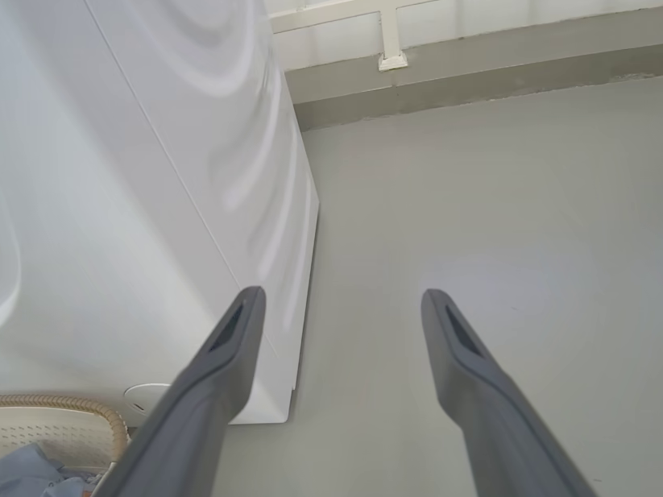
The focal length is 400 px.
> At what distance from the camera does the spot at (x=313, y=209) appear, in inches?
26.5in
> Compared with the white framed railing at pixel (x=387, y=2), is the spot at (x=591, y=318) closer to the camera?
yes
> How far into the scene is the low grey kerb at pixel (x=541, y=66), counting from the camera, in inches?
32.3in
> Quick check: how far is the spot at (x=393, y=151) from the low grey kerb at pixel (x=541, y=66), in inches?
14.5in
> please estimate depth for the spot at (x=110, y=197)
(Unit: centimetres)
21.9cm
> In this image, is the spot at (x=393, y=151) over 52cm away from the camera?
yes
